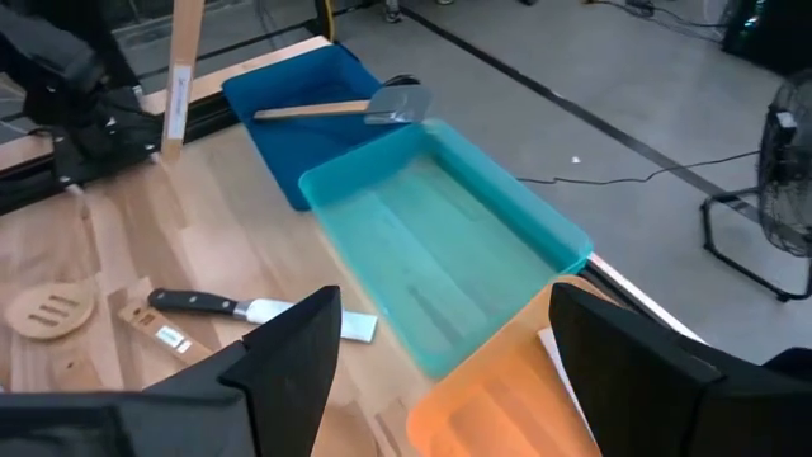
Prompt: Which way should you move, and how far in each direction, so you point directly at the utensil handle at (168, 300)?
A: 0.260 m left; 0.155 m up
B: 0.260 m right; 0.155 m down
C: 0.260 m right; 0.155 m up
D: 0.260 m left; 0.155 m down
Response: D

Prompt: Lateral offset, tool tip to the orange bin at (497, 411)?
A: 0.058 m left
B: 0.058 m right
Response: B

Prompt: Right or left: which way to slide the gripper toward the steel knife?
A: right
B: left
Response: B

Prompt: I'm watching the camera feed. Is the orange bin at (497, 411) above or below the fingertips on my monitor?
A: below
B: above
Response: A

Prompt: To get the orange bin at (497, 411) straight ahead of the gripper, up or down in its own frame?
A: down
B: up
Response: A

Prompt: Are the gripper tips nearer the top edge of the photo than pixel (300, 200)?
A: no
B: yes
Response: A

